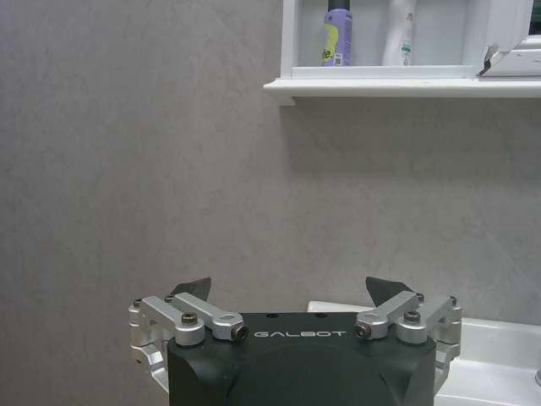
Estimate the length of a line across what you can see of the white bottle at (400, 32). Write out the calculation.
True size ~ 3.5 cm
Edges: (388, 31), (412, 33)
Size in pixels = sqrt((412 - 388)**2 + (33 - 31)**2) = 24 px
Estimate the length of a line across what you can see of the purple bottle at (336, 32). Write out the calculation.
True size ~ 3.8 cm
Edges: (326, 32), (351, 34)
Size in pixels = sqrt((351 - 326)**2 + (34 - 32)**2) = 25 px
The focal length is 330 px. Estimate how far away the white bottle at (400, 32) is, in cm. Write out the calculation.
Depth = focal length * true size / size in pixels = 330 * 3.5 / 24 = 48.1 cm
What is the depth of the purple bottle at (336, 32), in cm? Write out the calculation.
Depth = focal length * true size / size in pixels = 330 * 3.8 / 25 = 50.2 cm
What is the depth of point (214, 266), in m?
0.67
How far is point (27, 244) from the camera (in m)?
0.75
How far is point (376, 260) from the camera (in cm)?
60.2
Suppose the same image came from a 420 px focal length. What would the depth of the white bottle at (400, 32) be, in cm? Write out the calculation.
Depth = focal length * true size / size in pixels = 420 * 3.5 / 24 = 61.2 cm
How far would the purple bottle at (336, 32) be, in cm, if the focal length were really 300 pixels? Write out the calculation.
Depth = focal length * true size / size in pixels = 300 * 3.8 / 25 = 45.6 cm
